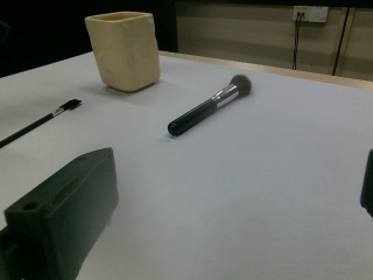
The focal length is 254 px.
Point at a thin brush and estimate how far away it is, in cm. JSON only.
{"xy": [25, 130], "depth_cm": 31.8}
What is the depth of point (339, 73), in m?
1.422
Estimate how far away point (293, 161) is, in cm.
25.3
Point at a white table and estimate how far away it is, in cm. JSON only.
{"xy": [295, 175], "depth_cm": 23.6}
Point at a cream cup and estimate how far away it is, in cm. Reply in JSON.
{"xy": [124, 51], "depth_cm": 36.9}
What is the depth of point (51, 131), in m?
0.317
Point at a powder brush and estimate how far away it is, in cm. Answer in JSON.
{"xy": [210, 106], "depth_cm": 33.1}
